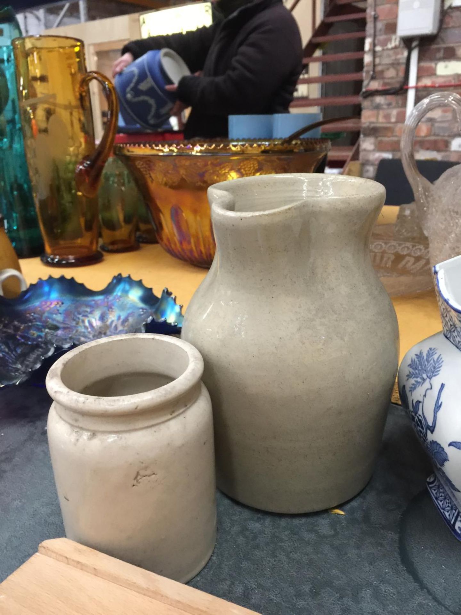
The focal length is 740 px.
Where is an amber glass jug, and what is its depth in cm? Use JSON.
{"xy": [62, 143], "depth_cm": 80.2}
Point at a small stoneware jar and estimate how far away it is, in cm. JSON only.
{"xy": [134, 451], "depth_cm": 45.6}
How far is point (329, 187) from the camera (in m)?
0.545
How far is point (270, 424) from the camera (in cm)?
49.8
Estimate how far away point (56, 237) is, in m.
0.852
